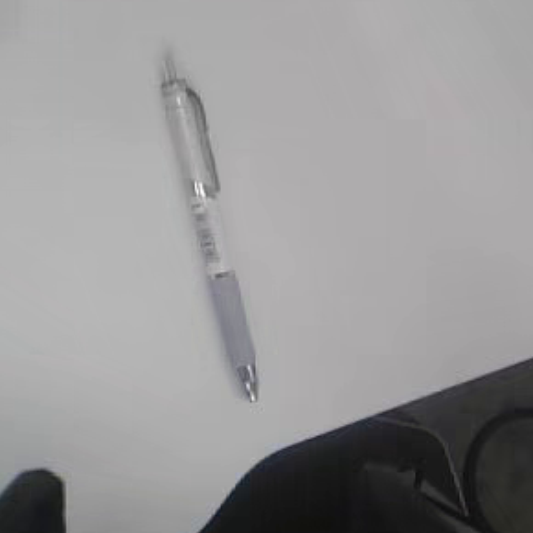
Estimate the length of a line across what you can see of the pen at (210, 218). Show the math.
Actual span ≈ 15.2 cm
Endpoints: (169, 52), (255, 400)
Span in the image = √((255 − 169)² + (400 − 52)²) = 358 px
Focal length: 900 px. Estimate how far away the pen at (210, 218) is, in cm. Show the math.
Distance from the camera = focal length × actual span ÷ span in the image = 900 × 15.2 ÷ 358 = 38.2 cm
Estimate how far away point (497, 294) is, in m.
0.421
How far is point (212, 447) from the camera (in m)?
0.377
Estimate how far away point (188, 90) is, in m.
0.378
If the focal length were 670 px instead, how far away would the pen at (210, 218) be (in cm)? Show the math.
Distance from the camera = focal length × actual span ÷ span in the image = 670 × 15.2 ÷ 358 = 28.4 cm
